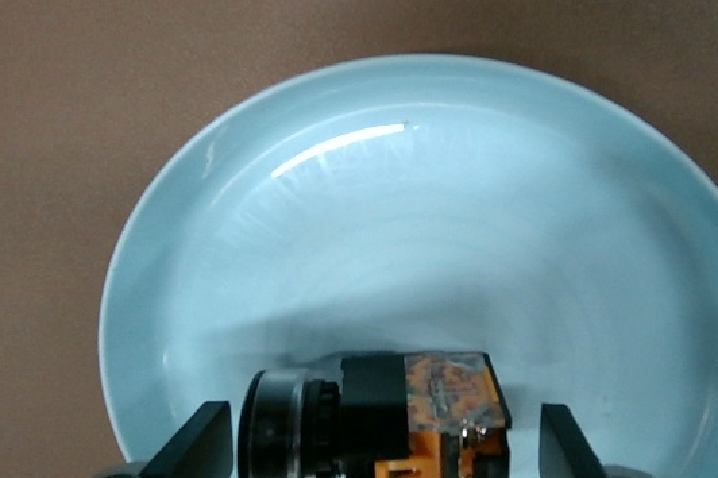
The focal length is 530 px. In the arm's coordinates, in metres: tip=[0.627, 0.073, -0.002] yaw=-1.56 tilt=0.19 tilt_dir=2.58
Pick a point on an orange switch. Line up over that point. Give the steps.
Orange switch: at (389, 438)
Going straight down, the gripper lands at: (385, 431)
Gap right in the picture ≈ 0.007 m
Gap up in the picture ≈ 0.021 m
Picture right, in the arm's axes = (cos(yaw), sin(yaw)) = (cos(-1.56), sin(-1.56)) = (0.011, -1.000)
Picture up, in the arm's axes = (-sin(yaw), cos(yaw)) = (1.000, 0.011)
Move = gap right * picture right + gap up * picture up = 0.007 * (0.011, -1.000) + 0.021 * (1.000, 0.011) = (0.021, -0.007) m
Target = tip + move = (0.627, 0.073) + (0.021, -0.007) = (0.648, 0.066) m
Length of the move = sqrt(0.021^2 + (-0.007)^2) = 0.022 m
Already lined up (within 0.02 m)? 0.022 >= 0.02, so no
